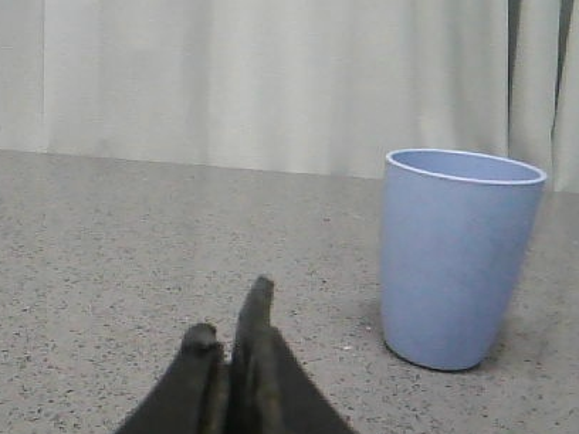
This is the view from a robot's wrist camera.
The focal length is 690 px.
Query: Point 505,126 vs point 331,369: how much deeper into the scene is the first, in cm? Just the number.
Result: 43
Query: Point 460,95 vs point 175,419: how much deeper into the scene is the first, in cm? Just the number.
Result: 70
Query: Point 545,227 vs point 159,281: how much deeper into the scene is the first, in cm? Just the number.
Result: 22
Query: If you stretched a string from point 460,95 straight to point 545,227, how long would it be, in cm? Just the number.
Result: 19
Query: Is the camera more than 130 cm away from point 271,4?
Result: No
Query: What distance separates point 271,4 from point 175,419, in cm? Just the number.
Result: 71
